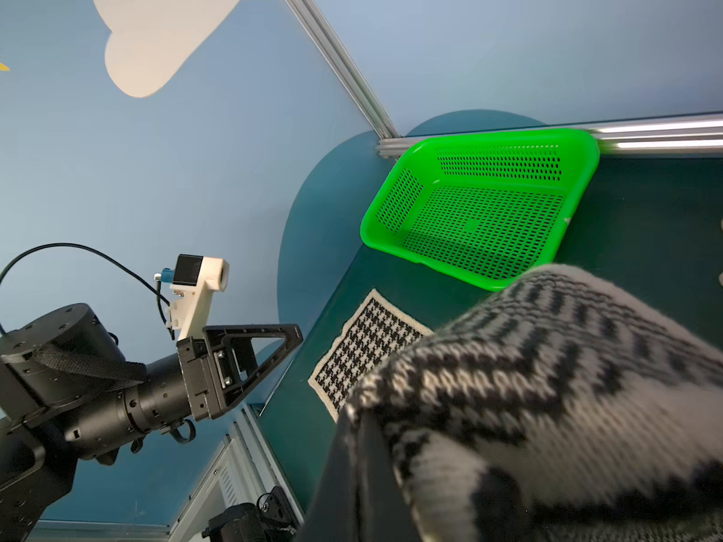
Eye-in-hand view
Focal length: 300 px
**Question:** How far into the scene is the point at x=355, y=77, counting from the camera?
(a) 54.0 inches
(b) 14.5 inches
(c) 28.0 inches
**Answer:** c

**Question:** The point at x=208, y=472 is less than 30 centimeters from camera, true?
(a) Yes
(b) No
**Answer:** b

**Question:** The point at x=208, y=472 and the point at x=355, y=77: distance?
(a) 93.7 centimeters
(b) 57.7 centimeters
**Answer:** a

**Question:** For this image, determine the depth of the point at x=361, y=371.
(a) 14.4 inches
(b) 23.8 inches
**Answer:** b

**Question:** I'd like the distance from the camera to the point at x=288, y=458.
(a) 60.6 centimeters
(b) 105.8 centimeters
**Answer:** a

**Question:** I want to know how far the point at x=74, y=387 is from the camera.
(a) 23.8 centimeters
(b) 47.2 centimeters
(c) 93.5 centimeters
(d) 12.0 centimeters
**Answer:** a

